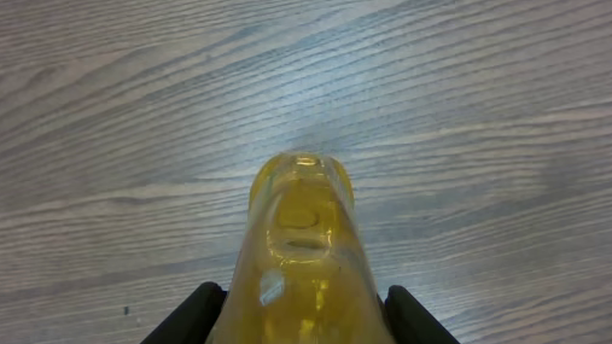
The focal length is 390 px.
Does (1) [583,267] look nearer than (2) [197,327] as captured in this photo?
No

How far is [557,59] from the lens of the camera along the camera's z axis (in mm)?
343

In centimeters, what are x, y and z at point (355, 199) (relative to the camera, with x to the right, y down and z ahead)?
(4.4, 2.5, 35.0)

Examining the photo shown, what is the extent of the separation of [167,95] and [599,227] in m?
0.403

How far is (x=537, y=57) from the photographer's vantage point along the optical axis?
0.343 meters

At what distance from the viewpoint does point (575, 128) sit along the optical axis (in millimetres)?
346

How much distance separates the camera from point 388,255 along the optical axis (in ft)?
1.155

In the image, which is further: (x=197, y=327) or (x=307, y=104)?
(x=307, y=104)

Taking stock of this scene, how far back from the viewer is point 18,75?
343 millimetres

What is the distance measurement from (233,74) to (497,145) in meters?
0.242

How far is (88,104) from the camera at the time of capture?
34.4 centimetres

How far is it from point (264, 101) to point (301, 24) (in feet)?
0.244

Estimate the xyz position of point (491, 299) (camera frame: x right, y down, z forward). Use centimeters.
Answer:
(16.7, 11.5, 35.5)

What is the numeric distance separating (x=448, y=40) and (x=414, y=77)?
44mm

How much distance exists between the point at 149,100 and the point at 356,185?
0.651 feet

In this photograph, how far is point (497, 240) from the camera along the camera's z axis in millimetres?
352

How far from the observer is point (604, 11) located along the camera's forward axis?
341 mm

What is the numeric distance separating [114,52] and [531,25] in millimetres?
368

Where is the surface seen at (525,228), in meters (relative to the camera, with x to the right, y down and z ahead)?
(0.196, 0.051, 0.351)

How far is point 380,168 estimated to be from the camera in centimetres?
34.8
